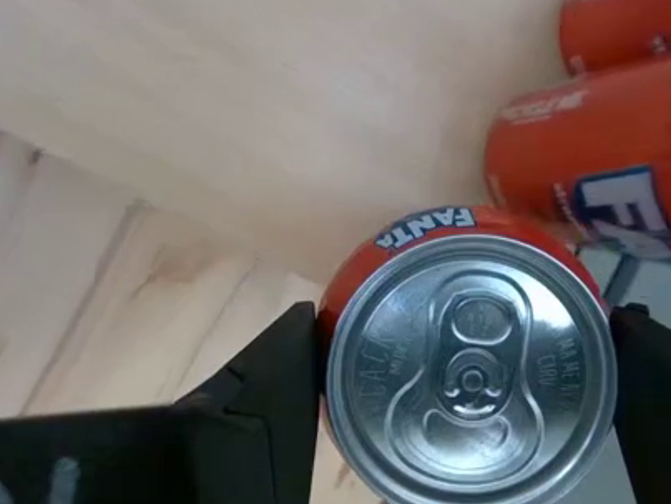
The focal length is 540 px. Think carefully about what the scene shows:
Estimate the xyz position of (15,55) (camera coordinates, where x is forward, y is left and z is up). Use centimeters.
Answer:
(18.5, 10.0, 6.2)

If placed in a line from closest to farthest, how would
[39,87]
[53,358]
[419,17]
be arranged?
1. [39,87]
2. [419,17]
3. [53,358]

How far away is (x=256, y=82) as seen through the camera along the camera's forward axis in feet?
0.66

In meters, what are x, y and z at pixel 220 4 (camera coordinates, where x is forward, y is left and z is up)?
(0.196, 0.040, 0.087)

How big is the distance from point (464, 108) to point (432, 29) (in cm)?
3.4

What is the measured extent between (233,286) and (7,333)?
0.388ft

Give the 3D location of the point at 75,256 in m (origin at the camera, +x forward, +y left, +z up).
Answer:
(0.326, 0.143, -0.003)

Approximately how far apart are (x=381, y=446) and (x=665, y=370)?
5.1 cm

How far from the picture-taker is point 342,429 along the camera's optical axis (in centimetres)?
10.0

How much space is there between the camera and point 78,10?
18.7 cm

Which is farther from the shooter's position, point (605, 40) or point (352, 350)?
point (605, 40)

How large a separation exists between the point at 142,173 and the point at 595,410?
0.17 m

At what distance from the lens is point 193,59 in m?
0.20

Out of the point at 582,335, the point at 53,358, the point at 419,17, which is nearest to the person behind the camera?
the point at 582,335

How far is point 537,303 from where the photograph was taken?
0.10 meters

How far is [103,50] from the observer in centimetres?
19.0

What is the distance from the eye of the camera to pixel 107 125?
193 mm

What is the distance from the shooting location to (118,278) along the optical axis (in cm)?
33.6

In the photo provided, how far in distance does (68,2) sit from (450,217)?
0.15 m

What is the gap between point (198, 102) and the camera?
0.20 metres

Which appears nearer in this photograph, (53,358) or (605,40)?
(605,40)

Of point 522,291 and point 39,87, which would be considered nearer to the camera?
point 522,291

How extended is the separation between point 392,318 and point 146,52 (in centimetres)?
14.4
